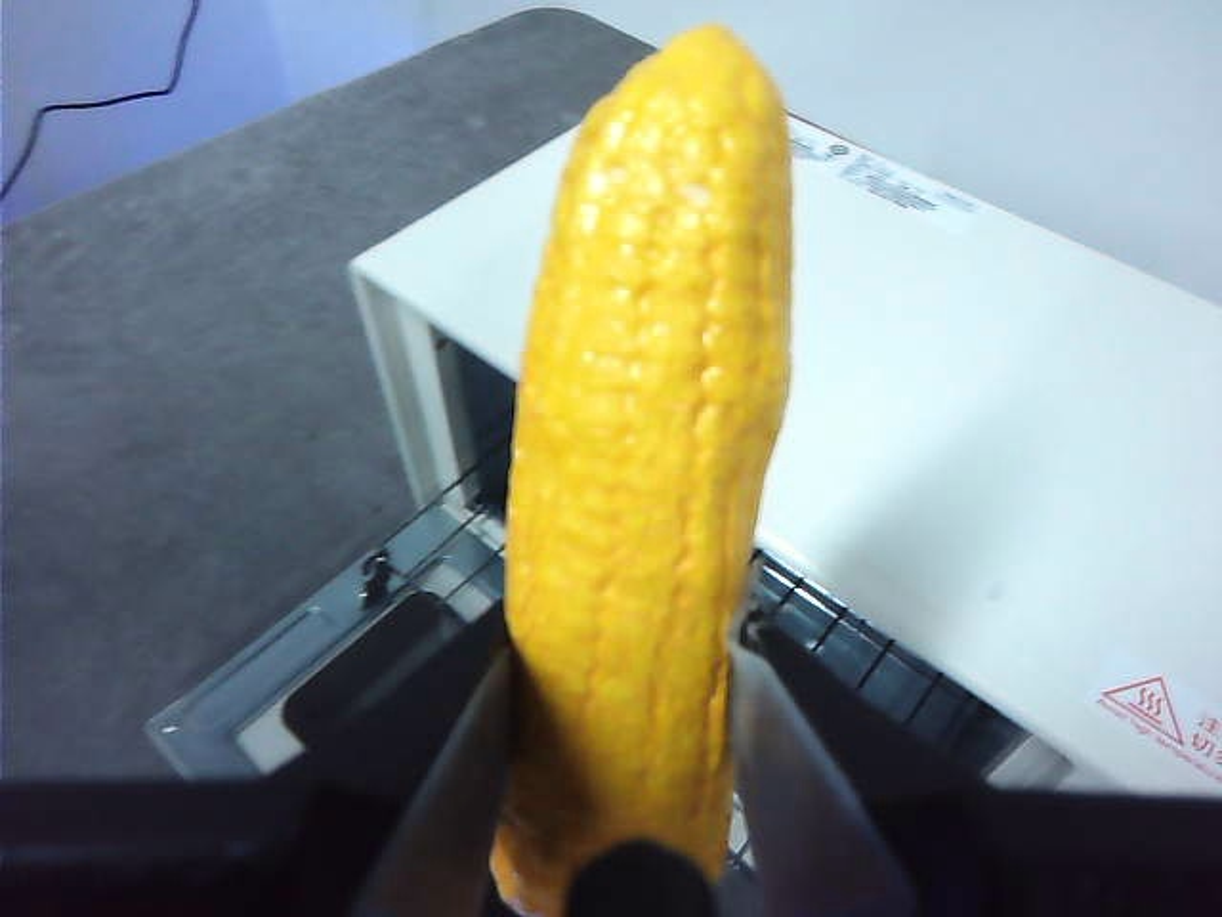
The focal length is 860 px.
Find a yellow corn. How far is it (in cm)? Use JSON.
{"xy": [650, 440], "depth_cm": 10.0}
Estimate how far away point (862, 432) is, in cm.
28.4
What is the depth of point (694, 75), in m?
0.096
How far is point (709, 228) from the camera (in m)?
0.096
